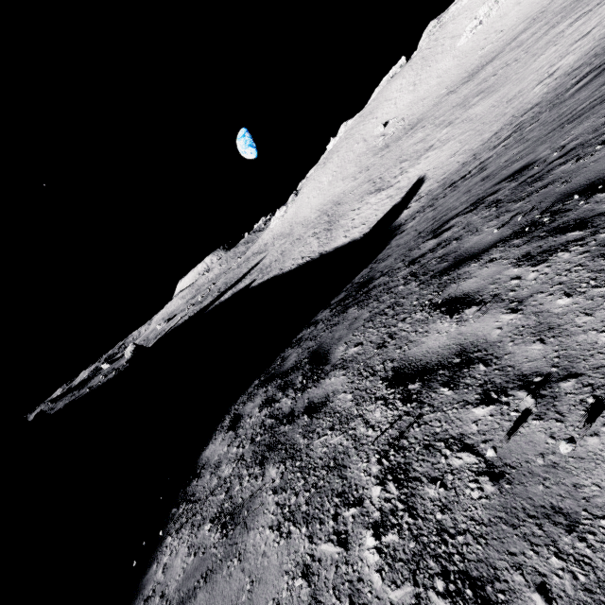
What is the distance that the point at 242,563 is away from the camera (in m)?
2.32

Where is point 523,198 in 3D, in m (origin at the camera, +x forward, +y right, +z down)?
(4.62, 3.37, -1.60)

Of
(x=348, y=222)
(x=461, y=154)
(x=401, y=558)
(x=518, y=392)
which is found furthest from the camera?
(x=348, y=222)

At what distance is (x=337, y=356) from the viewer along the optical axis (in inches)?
176

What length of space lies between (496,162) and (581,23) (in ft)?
76.2

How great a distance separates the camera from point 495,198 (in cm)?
582

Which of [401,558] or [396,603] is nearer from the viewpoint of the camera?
[396,603]

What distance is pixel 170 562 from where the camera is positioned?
3.01m

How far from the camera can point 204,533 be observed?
302cm

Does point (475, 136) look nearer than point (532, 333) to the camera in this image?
No

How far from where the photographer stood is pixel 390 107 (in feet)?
210

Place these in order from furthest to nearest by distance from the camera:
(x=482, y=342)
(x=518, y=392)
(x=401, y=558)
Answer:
(x=482, y=342) → (x=518, y=392) → (x=401, y=558)

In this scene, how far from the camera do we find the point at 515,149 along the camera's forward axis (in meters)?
10.2

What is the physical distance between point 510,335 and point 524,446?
98 cm

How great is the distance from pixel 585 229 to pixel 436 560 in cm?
297

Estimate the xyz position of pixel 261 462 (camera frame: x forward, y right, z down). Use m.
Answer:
(3.44, -0.47, 1.82)

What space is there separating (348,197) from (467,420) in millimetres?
51470

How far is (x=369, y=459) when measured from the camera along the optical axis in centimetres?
231

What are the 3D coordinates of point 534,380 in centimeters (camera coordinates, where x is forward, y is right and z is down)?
(185, 142, 48)

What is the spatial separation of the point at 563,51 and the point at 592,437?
102 ft

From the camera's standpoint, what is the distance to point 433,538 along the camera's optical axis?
1.54 meters

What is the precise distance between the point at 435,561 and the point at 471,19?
8120 centimetres
